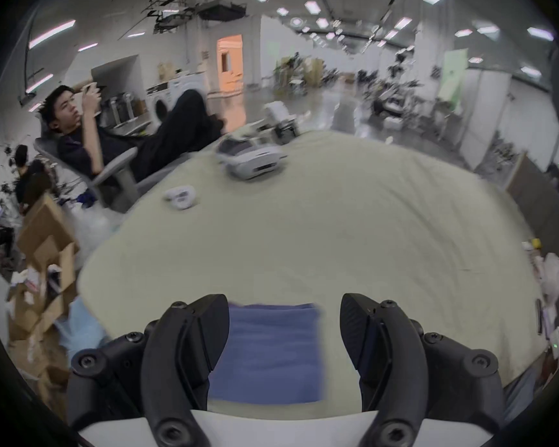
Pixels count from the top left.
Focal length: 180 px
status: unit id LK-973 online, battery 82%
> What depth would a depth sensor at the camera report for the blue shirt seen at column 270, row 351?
24.9 centimetres
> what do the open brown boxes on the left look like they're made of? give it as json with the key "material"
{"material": "cardboard"}
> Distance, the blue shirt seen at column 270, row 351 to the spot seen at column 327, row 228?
30.3 centimetres
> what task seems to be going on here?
probably folding cloth
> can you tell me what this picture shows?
two black robot grippers reach over a pale covered table with a blue cloth on it, while someone leans back in a chair in a big bright workspace.
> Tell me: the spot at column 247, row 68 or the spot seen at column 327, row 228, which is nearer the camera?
the spot seen at column 327, row 228
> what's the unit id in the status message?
the unit id is LK-973.
